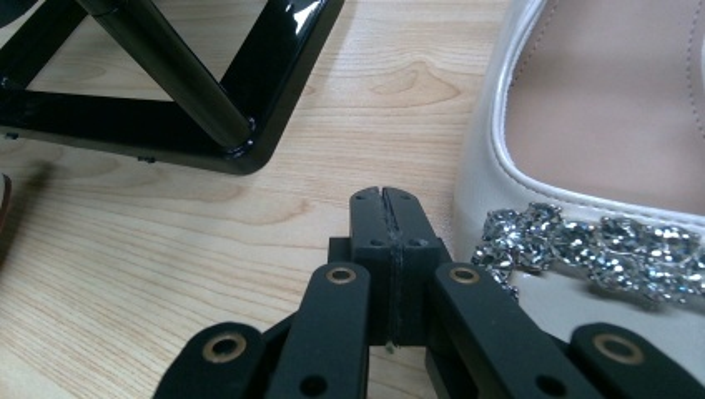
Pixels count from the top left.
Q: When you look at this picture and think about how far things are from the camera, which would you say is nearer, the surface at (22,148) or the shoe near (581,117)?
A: the shoe near (581,117)
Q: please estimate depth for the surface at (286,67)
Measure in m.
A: 0.167 meters
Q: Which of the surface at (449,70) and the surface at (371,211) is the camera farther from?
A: the surface at (449,70)
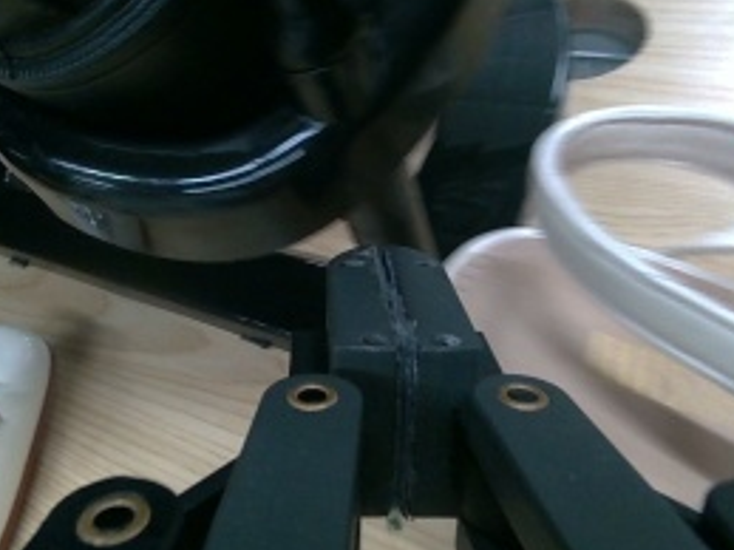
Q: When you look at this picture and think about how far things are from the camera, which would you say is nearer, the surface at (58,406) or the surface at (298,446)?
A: the surface at (298,446)
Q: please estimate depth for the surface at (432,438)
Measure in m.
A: 0.081 meters
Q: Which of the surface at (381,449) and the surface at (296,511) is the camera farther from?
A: the surface at (381,449)
